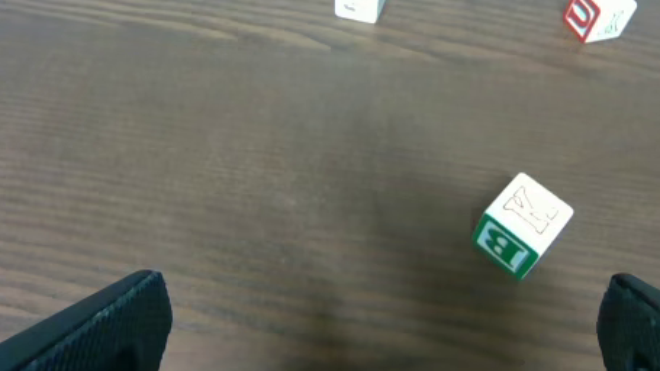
<question>Would a gripper starting at the left edge of the image have less or more risk of hitting the white-and-red block at 601,7 than one at the right edge? Answer in JSON.</question>
<answer>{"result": "less"}</answer>
<question>If you spun the picture half a turn, which of the white-green block at 527,216 or the white-and-red block at 601,7 would sit higher in the frame? Answer in JSON.</question>
<answer>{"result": "the white-green block"}</answer>
<question>If the true camera distance of the white-green block at 527,216 were mistakenly recorded as the distance of the white-and-red block at 601,7, would the recorded value for the white-and-red block at 601,7 be too low or too high? Answer in JSON.</question>
<answer>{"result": "too low"}</answer>
<question>In a y-up frame laid over the photo, is the y component of the offset vector from the white-green block at 527,216 toward the white-and-red block at 601,7 positive or negative? Answer in JSON.</question>
<answer>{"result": "positive"}</answer>
<question>Would a gripper nudging the white-and-red block at 601,7 straight to the image's closest side edge push it right or left? Answer in JSON.</question>
<answer>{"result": "right"}</answer>
